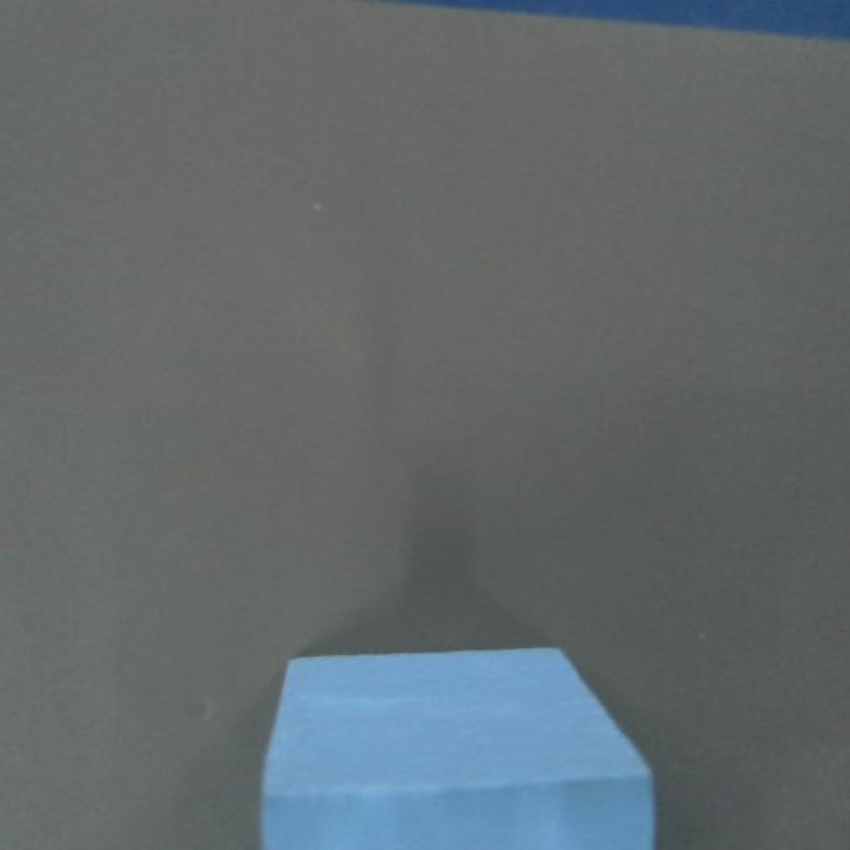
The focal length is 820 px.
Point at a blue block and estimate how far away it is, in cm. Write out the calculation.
Location: (431, 751)
Edges: (270, 749), (634, 749)
Span in the image = 634 - 270 = 364 px
Real span ≈ 5.7 cm
Depth = focal length · real span / span in the image = 820 · 5.7 / 364 = 12.8 cm
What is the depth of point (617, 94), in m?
0.18
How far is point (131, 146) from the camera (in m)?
0.18
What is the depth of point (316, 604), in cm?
19.1
